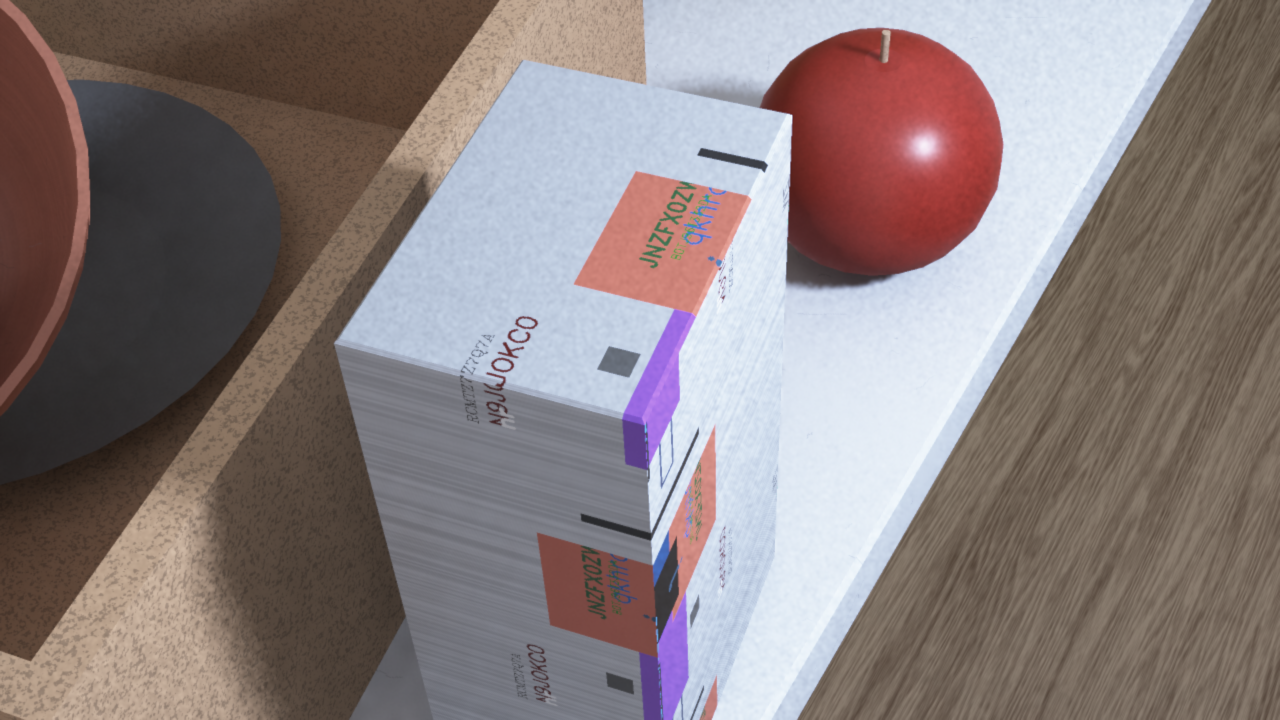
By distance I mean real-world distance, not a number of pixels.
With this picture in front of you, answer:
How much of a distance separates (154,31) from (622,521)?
0.36 m

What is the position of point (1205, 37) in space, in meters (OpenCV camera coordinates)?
(0.730, -0.417, 2.108)

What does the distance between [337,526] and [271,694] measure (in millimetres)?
42

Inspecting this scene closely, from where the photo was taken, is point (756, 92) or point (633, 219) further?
point (756, 92)

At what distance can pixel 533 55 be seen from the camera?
1.434 ft

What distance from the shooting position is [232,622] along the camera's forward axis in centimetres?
35.1

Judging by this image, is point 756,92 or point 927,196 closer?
point 927,196

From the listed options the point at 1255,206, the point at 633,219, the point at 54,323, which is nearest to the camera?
the point at 633,219

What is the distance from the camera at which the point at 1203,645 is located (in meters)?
1.51

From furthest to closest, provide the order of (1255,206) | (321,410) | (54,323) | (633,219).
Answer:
(1255,206), (54,323), (321,410), (633,219)

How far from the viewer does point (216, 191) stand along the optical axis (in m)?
0.54

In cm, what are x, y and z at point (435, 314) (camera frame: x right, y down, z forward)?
(-3.8, -0.8, 30.2)

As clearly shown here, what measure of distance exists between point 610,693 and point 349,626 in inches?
3.37

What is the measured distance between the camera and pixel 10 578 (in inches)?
18.01

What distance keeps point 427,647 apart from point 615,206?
0.390 ft

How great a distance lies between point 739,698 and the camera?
1.400 feet

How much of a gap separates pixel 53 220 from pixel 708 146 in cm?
21.1

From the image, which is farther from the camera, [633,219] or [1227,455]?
[1227,455]

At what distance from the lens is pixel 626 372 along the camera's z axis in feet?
0.95

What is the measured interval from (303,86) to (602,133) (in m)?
0.28

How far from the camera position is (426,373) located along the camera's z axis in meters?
0.30

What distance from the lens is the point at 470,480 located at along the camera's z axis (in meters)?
0.32

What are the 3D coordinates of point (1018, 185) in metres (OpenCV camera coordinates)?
(0.128, -0.059, 0.554)
